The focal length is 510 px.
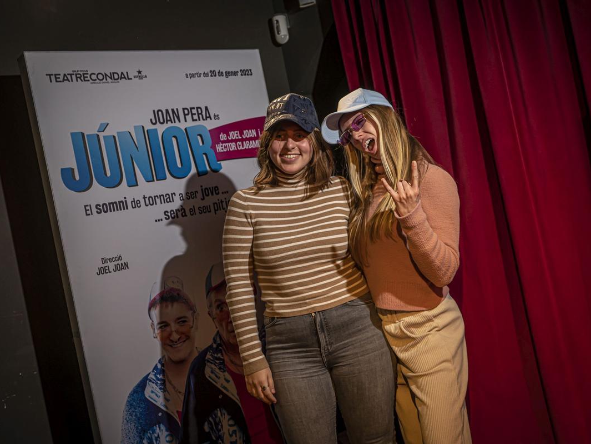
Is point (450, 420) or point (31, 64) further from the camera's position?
point (31, 64)

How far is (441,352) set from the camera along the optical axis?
1660 mm

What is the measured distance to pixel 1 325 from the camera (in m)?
2.12

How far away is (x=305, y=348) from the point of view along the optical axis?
69.2 inches

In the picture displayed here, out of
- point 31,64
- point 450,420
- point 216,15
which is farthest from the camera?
point 216,15

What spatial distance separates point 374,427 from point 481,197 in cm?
101

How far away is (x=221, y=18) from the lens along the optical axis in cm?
274

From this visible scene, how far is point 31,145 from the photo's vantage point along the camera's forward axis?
2.20 metres

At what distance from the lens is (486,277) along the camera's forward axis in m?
2.12

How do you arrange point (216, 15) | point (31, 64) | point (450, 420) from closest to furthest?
point (450, 420) < point (31, 64) < point (216, 15)

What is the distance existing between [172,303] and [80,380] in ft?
1.75

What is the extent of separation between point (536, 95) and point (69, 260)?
1.93 meters

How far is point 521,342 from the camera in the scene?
2153mm

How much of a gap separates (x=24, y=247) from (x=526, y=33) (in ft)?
7.27

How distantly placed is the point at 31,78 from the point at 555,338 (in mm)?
2282

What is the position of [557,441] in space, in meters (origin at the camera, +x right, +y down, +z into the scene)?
(1.05, 0.87, 2.04)

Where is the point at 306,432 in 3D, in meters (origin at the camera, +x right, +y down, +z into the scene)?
(0.04, 0.71, 1.73)

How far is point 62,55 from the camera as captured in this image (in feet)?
6.83

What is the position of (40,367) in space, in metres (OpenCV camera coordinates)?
(-1.09, 0.62, 2.18)

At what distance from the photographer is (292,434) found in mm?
1746

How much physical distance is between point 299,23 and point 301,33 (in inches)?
2.1

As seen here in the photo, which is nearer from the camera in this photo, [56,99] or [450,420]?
[450,420]
